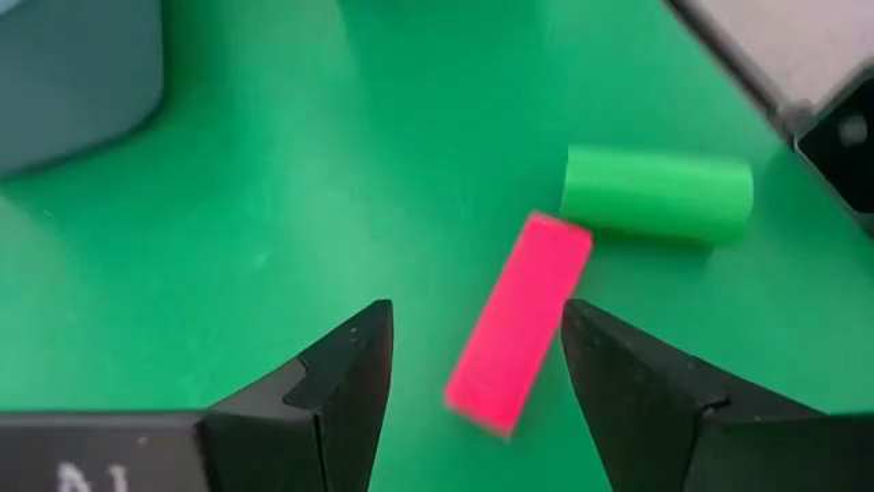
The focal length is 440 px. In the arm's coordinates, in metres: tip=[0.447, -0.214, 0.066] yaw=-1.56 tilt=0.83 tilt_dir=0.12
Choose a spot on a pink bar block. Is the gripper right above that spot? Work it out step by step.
Pink bar block: at (519, 325)
Going straight down, the gripper lands at: (487, 363)
Offset right in the image ≈ 0.011 m
Offset up in the image ≈ 0.013 m
Image right, in the arm's axes = (cos(yaw), sin(yaw)) = (cos(-1.56), sin(-1.56)) = (0.011, -1.000)
Image up, in the arm's axes = (-sin(yaw), cos(yaw)) = (1.000, 0.011)
Move = offset right × image right + offset up × image up = 0.011 × (0.011, -1.000) + 0.013 × (1.000, 0.011) = (0.013, -0.011) m
Goal = tip + move = (0.447, -0.214) + (0.013, -0.011) = (0.460, -0.225) m
Distance to move = √(0.013² + (-0.011)²) = 0.017 m
Lined up (within 0.02 m)? 0.017 < 0.02, so yes
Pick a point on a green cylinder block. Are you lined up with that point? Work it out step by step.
Green cylinder block: at (657, 194)
Going straight down, the gripper lands at: (487, 363)
Offset right in the image ≈ 0.060 m
Offset up in the image ≈ 0.050 m
Image right, in the arm's axes = (cos(yaw), sin(yaw)) = (cos(-1.56), sin(-1.56)) = (0.011, -1.000)
Image up, in the arm's axes = (-sin(yaw), cos(yaw)) = (1.000, 0.011)
Move = offset right × image right + offset up × image up = 0.060 × (0.011, -1.000) + 0.050 × (1.000, 0.011) = (0.051, -0.059) m
Goal = tip + move = (0.447, -0.214) + (0.051, -0.059) = (0.498, -0.273) m
Distance to move = √(0.051² + (-0.059)²) = 0.078 m
Lined up (within 0.02 m)? 0.078 ≥ 0.02, so no
